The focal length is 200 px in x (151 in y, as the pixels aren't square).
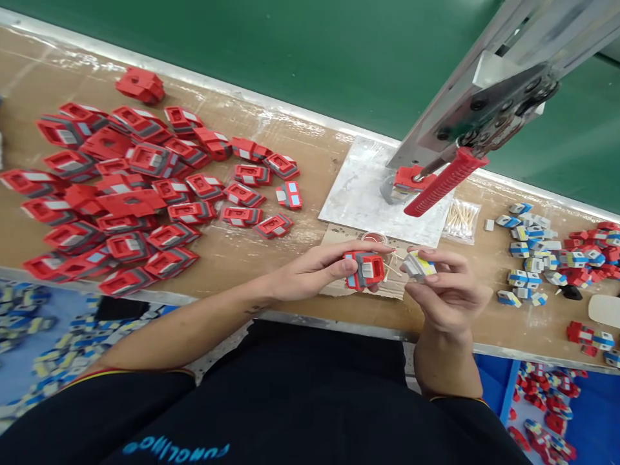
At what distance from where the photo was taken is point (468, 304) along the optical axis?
15.8cm

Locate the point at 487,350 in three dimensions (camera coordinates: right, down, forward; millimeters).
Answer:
(304, 275, 283)

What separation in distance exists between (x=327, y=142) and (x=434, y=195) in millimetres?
251

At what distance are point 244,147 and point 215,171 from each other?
2.68 inches

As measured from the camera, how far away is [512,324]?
0.28 m

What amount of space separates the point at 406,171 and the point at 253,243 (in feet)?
0.81

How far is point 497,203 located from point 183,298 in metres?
0.55

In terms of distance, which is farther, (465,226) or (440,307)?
(465,226)

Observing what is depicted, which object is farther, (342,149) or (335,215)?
(342,149)

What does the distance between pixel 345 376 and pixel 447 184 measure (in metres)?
0.45

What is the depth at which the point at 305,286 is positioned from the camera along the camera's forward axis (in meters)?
0.20

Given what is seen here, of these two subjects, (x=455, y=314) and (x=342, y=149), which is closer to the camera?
(x=455, y=314)

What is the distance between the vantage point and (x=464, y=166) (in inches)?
4.82

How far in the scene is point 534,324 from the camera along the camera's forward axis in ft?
0.91

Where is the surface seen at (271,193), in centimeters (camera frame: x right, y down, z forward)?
(-5.4, -7.9, 33.4)

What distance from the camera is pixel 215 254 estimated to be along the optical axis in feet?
1.06

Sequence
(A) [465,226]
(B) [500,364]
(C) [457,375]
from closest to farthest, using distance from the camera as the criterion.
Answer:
(C) [457,375]
(A) [465,226]
(B) [500,364]

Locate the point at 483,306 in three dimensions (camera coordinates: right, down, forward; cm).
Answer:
(16.1, 9.3, 15.5)

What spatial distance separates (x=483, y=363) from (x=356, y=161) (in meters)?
0.75

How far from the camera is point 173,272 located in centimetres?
31.3

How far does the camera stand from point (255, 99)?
0.35 metres

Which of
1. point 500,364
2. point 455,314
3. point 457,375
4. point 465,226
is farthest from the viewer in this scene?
point 500,364

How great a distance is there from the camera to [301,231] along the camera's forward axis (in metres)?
0.32
